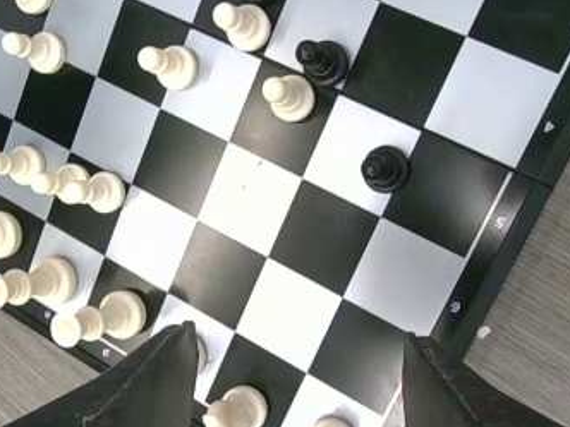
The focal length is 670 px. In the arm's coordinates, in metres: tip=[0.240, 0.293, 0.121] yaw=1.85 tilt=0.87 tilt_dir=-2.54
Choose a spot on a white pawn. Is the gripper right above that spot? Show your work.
White pawn: at (246, 26)
Spot straight below the gripper: (389, 305)
Offset right in the image ≈ -0.047 m
Offset up in the image ≈ 0.095 m
Image right, in the arm's axes = (cos(yaw), sin(yaw)) = (cos(1.85), sin(1.85)) = (-0.276, 0.961)
Image up, in the arm's axes = (-sin(yaw), cos(yaw)) = (-0.961, -0.276)
Move = offset right × image right + offset up × image up = -0.047 × (-0.276, 0.961) + 0.095 × (-0.961, -0.276) = (-0.078, -0.071) m
Target = tip + move = (0.240, 0.293) + (-0.078, -0.071) = (0.162, 0.222) m
Length of the move = √((-0.078)² + (-0.071)²) = 0.105 m
Lined up (within 0.02 m)? 0.105 ≥ 0.02, so no
